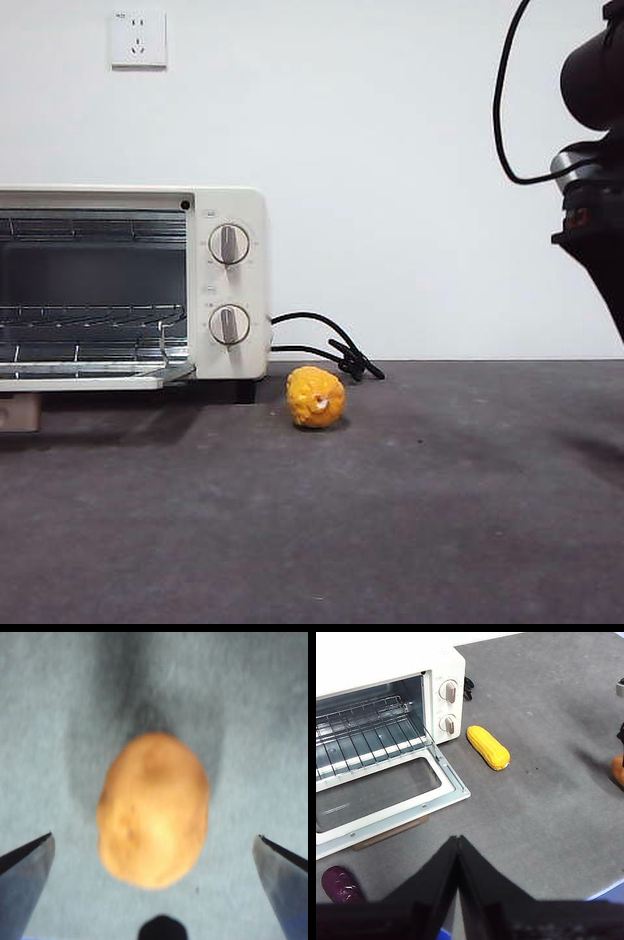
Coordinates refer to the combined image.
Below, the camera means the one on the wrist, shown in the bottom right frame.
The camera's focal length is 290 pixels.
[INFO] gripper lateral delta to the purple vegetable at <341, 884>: 16.5 cm left
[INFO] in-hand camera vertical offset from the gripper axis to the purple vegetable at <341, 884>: 20.6 cm down
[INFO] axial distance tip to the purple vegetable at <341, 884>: 23.7 cm
